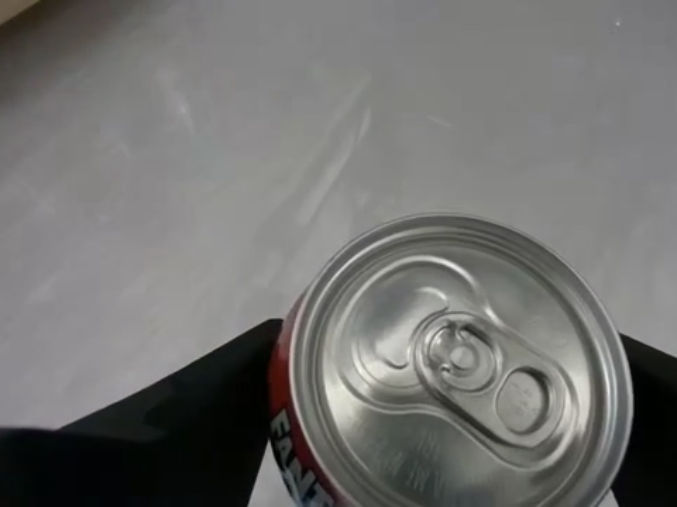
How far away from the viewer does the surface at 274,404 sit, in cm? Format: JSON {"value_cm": 7.6}
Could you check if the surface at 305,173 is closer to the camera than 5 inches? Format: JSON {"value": false}
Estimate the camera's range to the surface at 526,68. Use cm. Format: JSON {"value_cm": 29.3}
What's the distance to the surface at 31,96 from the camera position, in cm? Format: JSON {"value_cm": 26.8}
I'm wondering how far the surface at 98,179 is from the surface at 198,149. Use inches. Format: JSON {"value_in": 2.0}
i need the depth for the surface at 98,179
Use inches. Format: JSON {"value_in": 9.5}
